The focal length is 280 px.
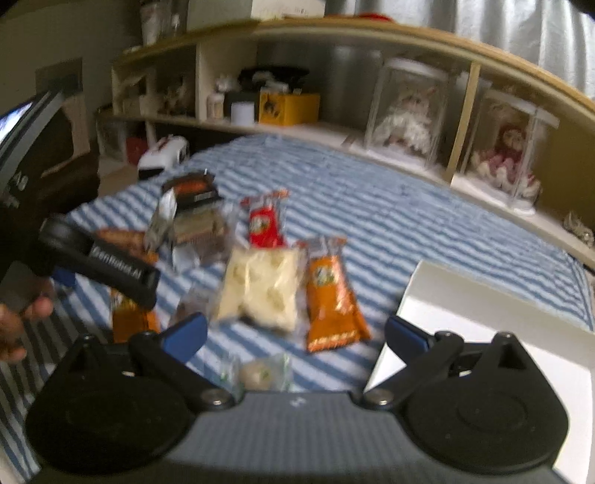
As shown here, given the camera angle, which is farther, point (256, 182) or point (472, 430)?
point (256, 182)

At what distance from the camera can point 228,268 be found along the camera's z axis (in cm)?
24.7

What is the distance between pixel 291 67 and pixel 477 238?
0.671 metres

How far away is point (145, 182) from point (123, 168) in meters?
0.969

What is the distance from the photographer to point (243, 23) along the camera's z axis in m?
0.477

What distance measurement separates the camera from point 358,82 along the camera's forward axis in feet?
2.319

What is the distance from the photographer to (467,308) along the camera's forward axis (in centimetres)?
24.8

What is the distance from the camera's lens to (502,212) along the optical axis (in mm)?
418

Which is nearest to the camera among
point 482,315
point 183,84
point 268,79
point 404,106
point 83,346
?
point 83,346

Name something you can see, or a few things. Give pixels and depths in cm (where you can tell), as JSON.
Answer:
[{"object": "white tray", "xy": [483, 320], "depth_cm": 24.3}, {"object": "low shelf", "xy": [335, 130], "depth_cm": 68.2}, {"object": "small clear-wrapped sweet", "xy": [256, 372]}]

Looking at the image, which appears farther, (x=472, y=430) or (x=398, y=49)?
(x=398, y=49)

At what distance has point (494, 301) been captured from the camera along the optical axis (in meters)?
0.229

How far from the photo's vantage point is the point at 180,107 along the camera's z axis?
0.835 metres

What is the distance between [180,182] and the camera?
35.1 centimetres

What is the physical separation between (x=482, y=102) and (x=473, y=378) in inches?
23.39

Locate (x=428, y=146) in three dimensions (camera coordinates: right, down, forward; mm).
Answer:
(269, -218, 491)

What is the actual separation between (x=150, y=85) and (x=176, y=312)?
3.666ft

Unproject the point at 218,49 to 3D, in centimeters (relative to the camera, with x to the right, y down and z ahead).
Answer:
(-23.4, -60.3, 63.2)
